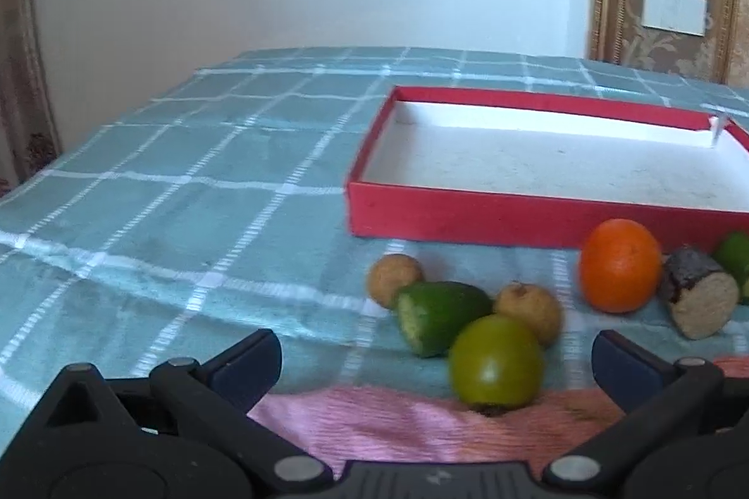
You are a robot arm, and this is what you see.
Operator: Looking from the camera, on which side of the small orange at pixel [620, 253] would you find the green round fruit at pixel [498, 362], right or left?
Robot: Left
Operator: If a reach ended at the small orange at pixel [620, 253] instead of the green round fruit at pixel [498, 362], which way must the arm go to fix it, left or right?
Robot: Left
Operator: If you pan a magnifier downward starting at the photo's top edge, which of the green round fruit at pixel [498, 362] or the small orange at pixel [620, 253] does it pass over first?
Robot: The small orange
